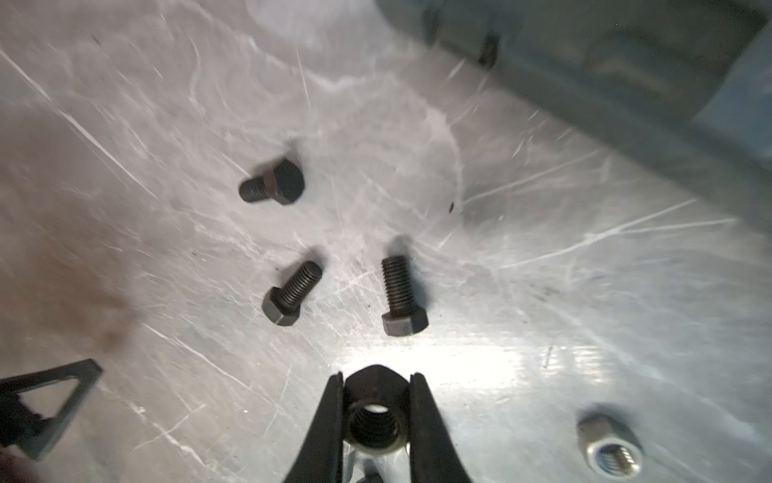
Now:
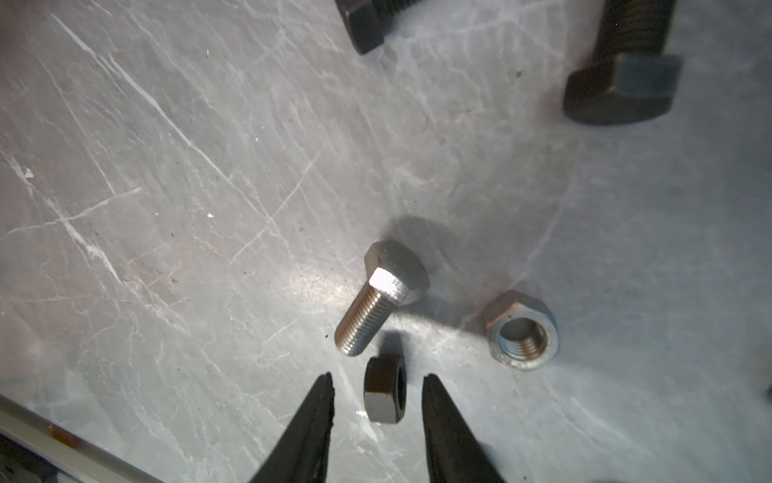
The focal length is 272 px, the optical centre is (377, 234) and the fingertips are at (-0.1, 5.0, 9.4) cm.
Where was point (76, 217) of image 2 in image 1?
[171, 430]
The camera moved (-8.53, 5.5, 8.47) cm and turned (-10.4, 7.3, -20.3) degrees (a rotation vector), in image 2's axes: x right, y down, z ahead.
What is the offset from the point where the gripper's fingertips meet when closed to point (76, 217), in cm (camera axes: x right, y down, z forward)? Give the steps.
Match in image 1: (171, 430)
Lens distortion: small, but non-square pixels can throw off triangulation
Depth by eye ~ 16.6 cm
Right of the camera = (x - centre x) * depth / focal length = (76 - 377) * 16.6 / 272 = -18.4 cm
Down from the camera = (y - centre y) * depth / focal length = (217 - 234) * 16.6 / 272 = -1.0 cm
From the fingertips = (right, down, depth) - fingertips = (-18.4, -1.0, 16.6) - (-0.1, 5.0, 9.4) = (-18.3, -6.0, 7.2) cm
Between the fingers? no
